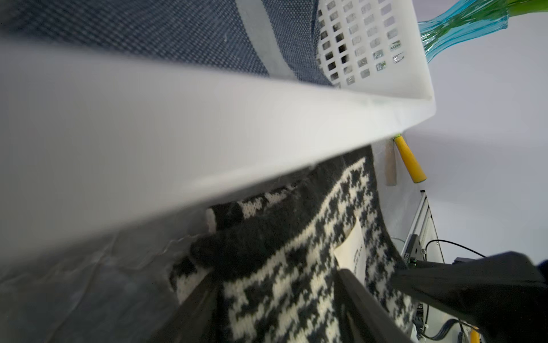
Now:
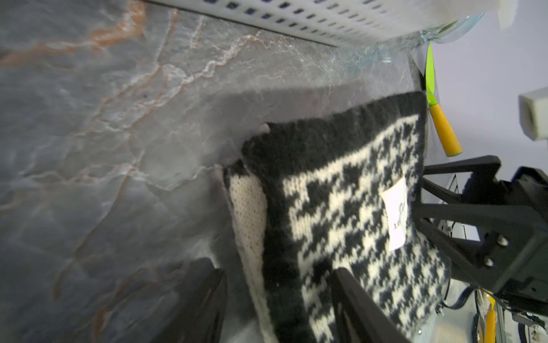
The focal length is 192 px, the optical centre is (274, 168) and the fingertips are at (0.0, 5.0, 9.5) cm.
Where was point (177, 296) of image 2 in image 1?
out of view
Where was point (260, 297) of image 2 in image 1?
out of view
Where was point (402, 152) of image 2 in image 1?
[353, 199]
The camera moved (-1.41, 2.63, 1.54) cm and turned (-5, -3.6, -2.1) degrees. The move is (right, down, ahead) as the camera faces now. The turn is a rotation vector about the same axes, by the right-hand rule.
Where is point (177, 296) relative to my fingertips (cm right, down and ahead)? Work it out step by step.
Same point in image 1: out of view, so can't triangulate
Depth by eye ≈ 8.7 cm
Right of the camera ≈ -4.4 cm
Down from the camera ≈ 5.4 cm
From the fingertips = (right, down, depth) - fingertips = (-4.4, 5.4, 8.7) - (0.0, 5.0, 9.5) = (-4.4, 0.4, -0.8) cm
Between the fingers? maybe
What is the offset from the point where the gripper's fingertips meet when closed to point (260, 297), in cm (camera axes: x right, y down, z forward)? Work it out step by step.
Same point in image 1: out of view, so can't triangulate
Depth by eye ≈ 9.5 cm
Right of the camera ≈ -0.7 cm
Down from the camera ≈ 6.0 cm
From the fingertips = (right, down, depth) - fingertips = (-0.7, 6.0, 9.5) - (0.0, 5.0, 9.5) = (-0.7, 1.0, 0.0) cm
Between the fingers? yes
